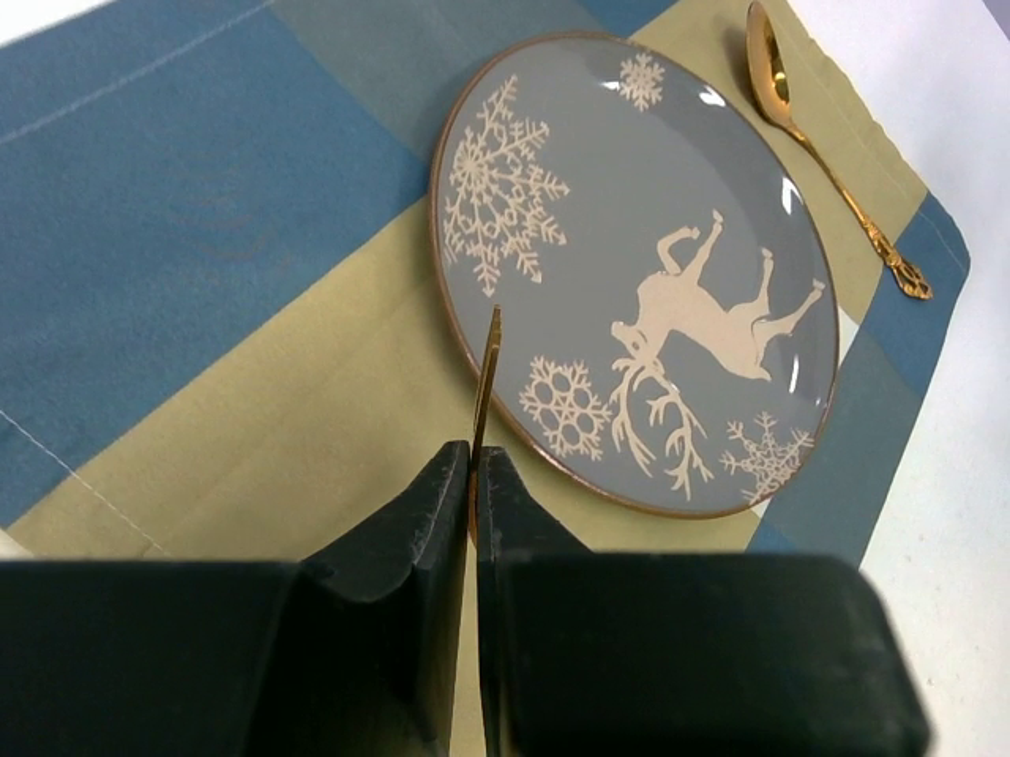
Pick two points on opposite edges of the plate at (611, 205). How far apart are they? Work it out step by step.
True size ≈ 20.9 cm
Edges: (499, 55), (770, 496)
Size in the image = √((770 - 499)² + (496 - 55)²) = 518 px
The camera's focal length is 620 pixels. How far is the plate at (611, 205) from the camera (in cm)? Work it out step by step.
Distance from the camera = focal length × true size / size in the image = 620 × 20.9 / 518 = 25.0 cm
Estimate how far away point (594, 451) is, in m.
0.226
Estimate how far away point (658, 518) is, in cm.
24.3
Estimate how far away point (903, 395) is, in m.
0.341
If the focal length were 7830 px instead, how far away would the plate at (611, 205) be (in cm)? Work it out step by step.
Distance from the camera = focal length × true size / size in the image = 7830 × 20.9 / 518 = 315.9 cm
